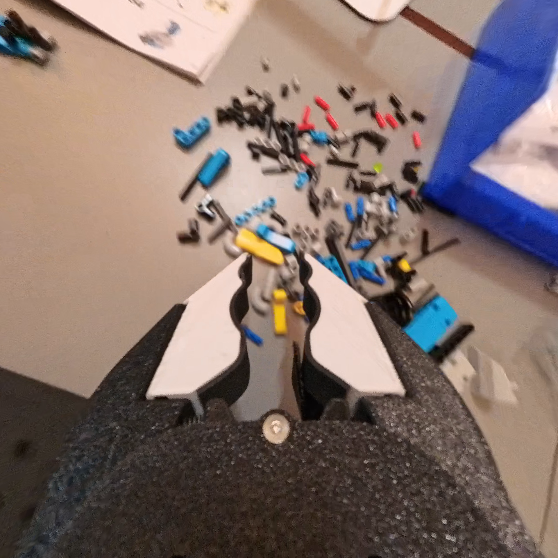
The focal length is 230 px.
<question>How far does the camera sit from the blue container seen at <498, 121> (cm)?</question>
<answer>15.1 centimetres</answer>
<question>How far does the camera sit from the light-blue block seen at <432, 320> (cm)?</question>
<answer>19.4 centimetres</answer>
<question>How far does the camera sit from pixel <321, 394> (cm)?</question>
<answer>7.3 centimetres</answer>
<question>How far does the camera sit from the booklet seen at <169, 33> (cm)?</question>
<answer>20.8 centimetres</answer>
<question>How far does the camera sit from pixel <271, 9> (cm)?</question>
<answer>23.4 centimetres</answer>
<question>How far does the camera sit from pixel <359, 391> (cm)?</question>
<answer>6.3 centimetres</answer>
<question>How much depth separates pixel <476, 76> from pixel <433, 31> (cm)?</question>
<answer>3.7 centimetres</answer>
<question>In this picture, how far from the camera is pixel <420, 485> (cm)?</question>
<answer>4.3 centimetres</answer>
